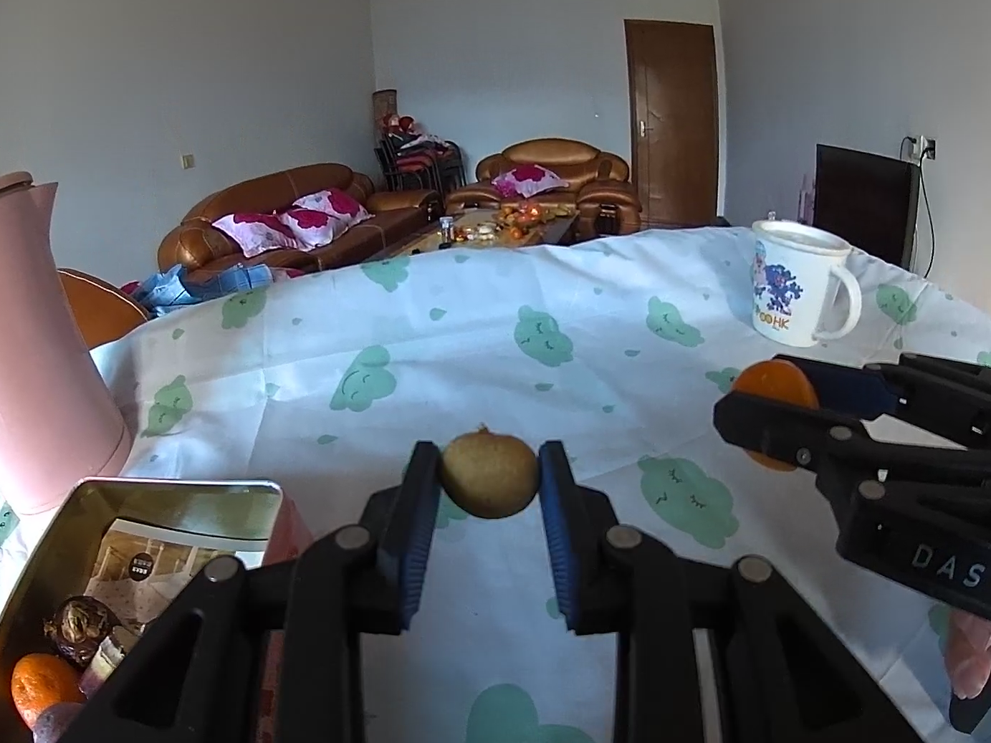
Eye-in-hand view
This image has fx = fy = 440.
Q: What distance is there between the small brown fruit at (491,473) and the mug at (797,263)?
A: My estimate is 33 centimetres.
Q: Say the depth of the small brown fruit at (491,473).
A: The camera is 11 centimetres from the small brown fruit at (491,473).
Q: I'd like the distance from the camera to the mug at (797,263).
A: Its depth is about 29 centimetres.
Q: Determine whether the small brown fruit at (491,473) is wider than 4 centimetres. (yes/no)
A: no
